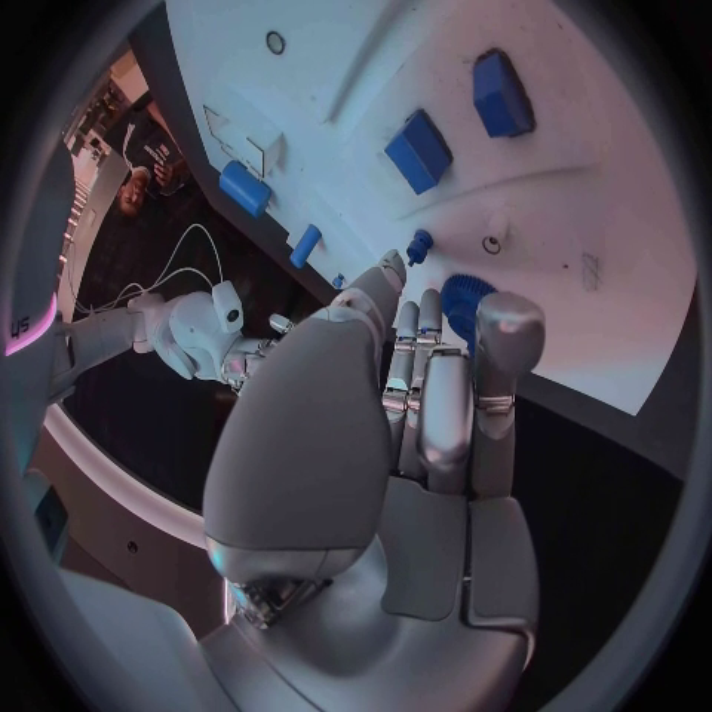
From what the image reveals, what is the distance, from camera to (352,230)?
0.570 feet

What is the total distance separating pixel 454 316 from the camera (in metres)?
0.143

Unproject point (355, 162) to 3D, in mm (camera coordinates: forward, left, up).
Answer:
(101, 2, 94)

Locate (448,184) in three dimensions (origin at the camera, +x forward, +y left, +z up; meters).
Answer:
(0.075, -0.041, 0.063)

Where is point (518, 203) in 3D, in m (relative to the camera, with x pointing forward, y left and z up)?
(0.062, -0.070, 0.054)

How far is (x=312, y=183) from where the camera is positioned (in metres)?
0.145

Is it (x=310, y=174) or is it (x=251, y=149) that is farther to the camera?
(x=310, y=174)

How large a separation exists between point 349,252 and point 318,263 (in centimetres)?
9.2

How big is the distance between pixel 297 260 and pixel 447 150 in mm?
160

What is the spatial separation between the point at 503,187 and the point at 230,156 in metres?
0.237

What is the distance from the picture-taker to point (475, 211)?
3.25 inches

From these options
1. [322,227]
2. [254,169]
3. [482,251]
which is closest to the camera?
[482,251]

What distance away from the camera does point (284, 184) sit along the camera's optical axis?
16.8 centimetres

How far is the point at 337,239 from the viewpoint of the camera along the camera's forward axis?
191mm

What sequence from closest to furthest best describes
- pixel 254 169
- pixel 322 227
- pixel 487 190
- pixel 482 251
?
pixel 487 190, pixel 482 251, pixel 254 169, pixel 322 227

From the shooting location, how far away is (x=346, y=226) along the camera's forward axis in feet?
0.562

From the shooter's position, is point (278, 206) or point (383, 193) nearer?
point (383, 193)

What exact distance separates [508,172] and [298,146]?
13.6 cm

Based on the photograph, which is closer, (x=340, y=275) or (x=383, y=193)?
(x=383, y=193)

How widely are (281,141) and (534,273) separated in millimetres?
188

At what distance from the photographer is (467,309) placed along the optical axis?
0.133 m

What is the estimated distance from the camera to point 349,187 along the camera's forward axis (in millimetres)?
127

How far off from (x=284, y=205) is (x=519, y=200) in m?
0.232
